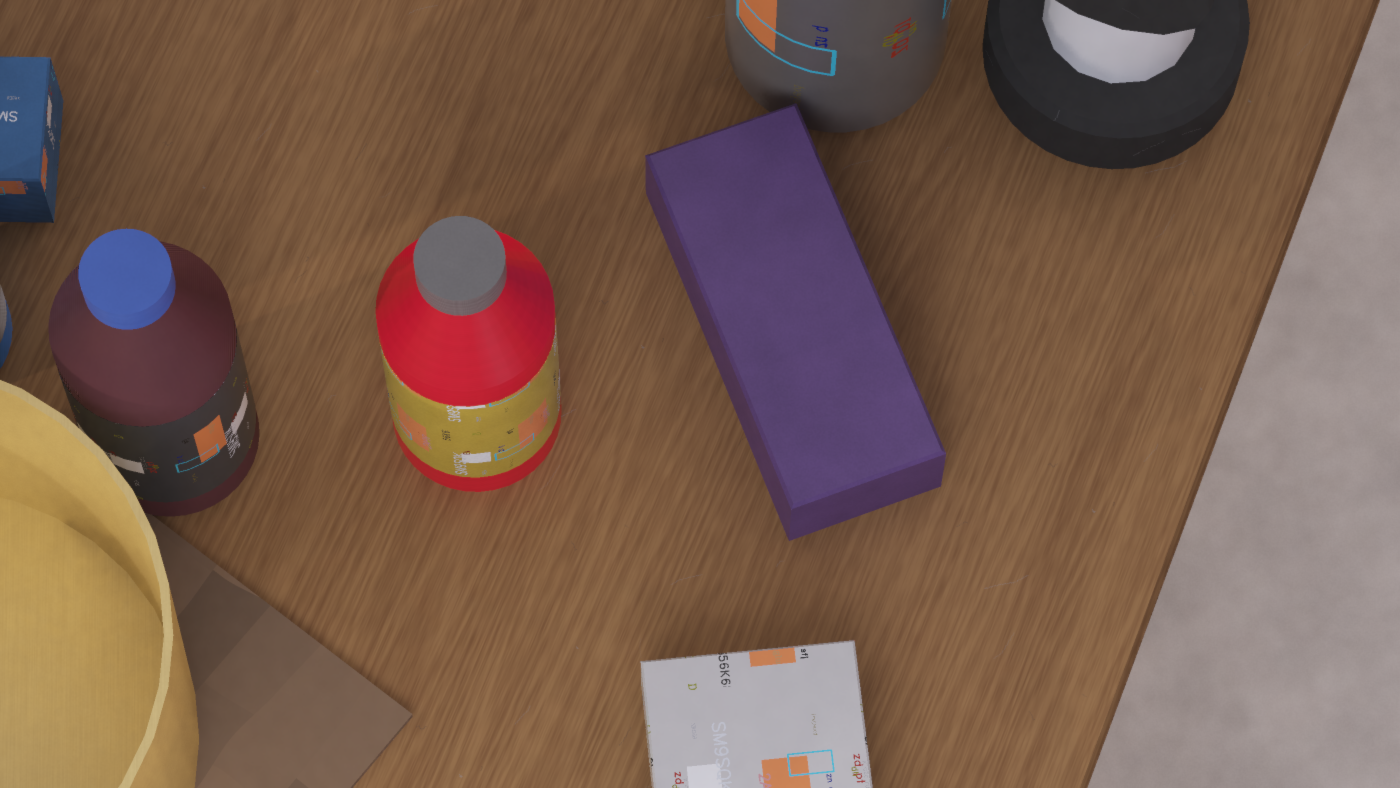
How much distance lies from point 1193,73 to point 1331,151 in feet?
2.547

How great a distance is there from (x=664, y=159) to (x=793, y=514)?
0.454 ft

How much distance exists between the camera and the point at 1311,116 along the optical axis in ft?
5.393

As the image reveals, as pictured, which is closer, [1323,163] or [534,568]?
[534,568]

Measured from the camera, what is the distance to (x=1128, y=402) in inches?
63.11

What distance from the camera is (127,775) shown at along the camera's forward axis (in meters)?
1.429

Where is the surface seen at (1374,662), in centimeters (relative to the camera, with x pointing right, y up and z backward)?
(33.9, -13.5, -227.0)

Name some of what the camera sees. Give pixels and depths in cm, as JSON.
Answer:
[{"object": "block", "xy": [794, 322], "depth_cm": 157.5}]

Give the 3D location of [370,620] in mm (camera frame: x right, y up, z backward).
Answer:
(-115, -79, -1572)

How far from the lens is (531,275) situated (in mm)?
1502

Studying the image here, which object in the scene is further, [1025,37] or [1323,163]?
[1323,163]

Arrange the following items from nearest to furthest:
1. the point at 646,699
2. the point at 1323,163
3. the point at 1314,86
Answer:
1. the point at 646,699
2. the point at 1314,86
3. the point at 1323,163

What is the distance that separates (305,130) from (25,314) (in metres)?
0.122

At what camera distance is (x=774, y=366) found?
1.569 m

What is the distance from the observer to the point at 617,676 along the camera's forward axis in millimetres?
1565

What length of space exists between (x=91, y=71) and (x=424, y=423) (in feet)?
0.696

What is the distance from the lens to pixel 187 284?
1.480m

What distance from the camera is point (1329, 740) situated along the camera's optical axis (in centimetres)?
225.5
